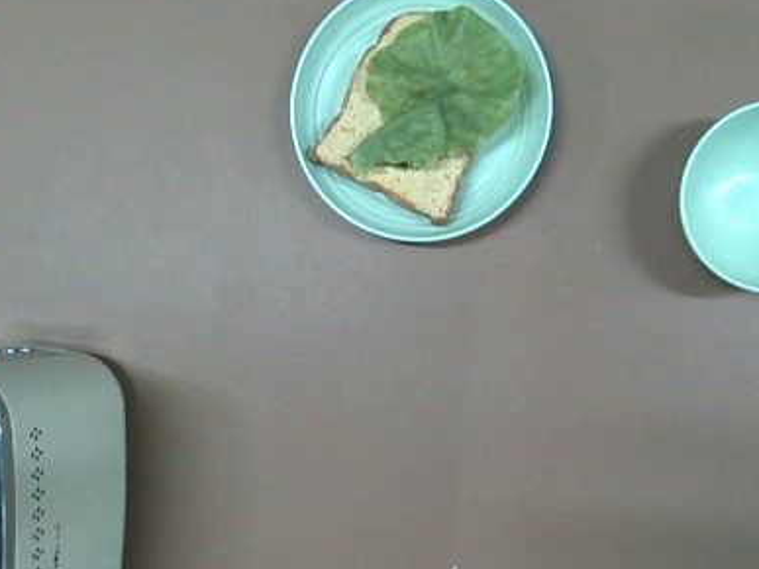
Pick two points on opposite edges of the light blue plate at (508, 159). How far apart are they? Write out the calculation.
Real size ≈ 19.9 cm
Opposite edges: (291, 108), (552, 108)
Size in the image = 552 - 291 = 261 px
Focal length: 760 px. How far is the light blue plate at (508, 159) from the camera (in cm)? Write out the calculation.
Depth = focal length · real size / size in the image = 760 · 19.9 / 261 = 57.9 cm
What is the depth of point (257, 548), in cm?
63.2
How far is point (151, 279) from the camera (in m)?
0.620
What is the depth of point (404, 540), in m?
0.623
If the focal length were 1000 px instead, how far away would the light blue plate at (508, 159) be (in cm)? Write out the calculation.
Depth = focal length · real size / size in the image = 1000 · 19.9 / 261 = 76.2 cm
